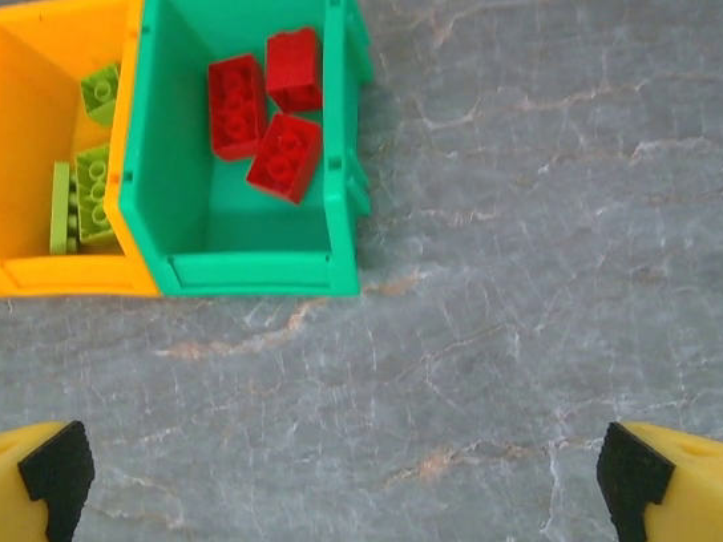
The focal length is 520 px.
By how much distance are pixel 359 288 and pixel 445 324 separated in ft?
0.181

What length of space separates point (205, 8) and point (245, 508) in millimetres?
295

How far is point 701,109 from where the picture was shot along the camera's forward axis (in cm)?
28.6

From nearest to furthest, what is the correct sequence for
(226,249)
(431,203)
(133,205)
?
(133,205) → (431,203) → (226,249)

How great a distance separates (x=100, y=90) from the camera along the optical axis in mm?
352

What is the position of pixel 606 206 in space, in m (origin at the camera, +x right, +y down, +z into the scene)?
(0.135, -0.036, 0.289)

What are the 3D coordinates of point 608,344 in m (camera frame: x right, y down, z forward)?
(0.129, 0.038, 0.277)

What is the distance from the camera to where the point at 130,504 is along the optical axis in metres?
0.320

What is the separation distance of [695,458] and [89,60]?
0.401m

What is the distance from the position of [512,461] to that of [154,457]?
0.699 ft

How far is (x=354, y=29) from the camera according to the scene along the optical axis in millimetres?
273

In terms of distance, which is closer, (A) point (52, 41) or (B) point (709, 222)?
(B) point (709, 222)

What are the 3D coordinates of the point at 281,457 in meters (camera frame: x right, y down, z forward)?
(-0.047, 0.109, 0.305)

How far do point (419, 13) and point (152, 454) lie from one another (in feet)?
1.086

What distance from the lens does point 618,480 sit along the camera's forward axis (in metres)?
0.091

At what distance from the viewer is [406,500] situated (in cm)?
28.6

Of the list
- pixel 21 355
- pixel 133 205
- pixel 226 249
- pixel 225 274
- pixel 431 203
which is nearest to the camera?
pixel 133 205

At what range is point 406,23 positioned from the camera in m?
0.336

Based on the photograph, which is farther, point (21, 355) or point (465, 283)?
point (21, 355)

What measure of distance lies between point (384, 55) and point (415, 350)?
0.626 feet

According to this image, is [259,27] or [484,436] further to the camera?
[259,27]

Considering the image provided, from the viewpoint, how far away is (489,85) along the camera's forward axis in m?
0.316

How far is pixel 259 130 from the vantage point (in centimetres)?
32.1
